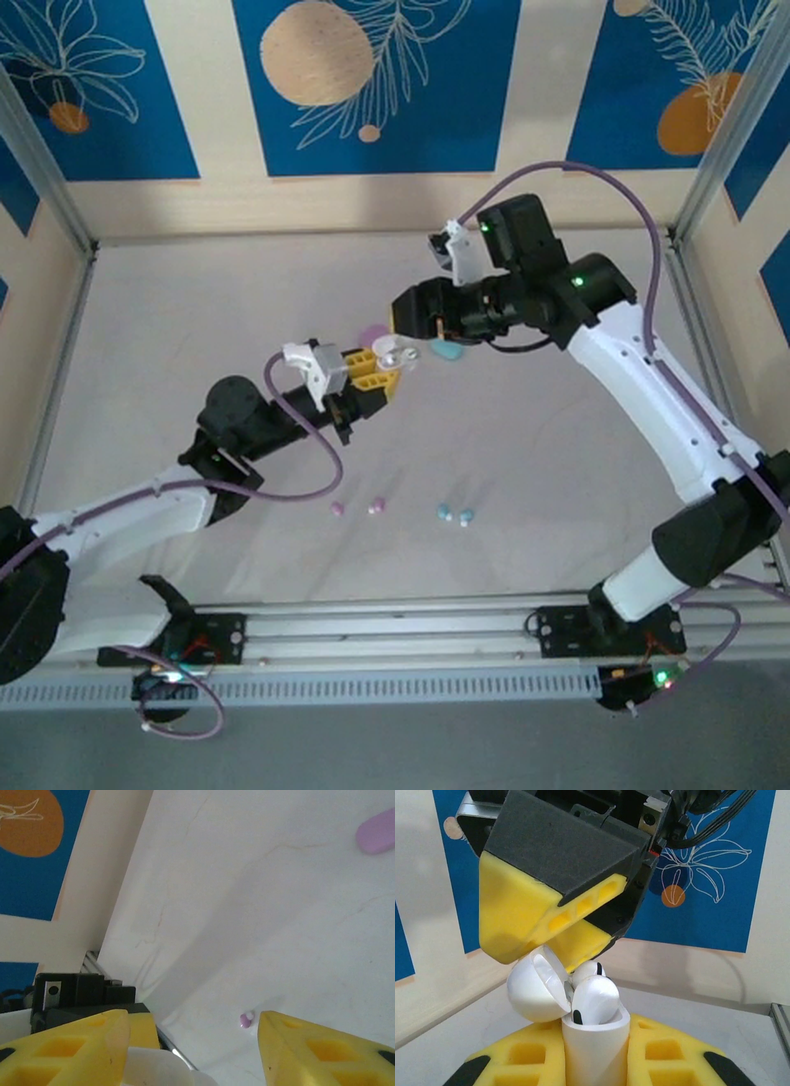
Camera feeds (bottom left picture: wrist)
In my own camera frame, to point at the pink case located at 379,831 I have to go up.
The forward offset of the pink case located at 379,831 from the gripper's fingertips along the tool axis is 0.253 metres.
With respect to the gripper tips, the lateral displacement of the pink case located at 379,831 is 0.220 metres right.
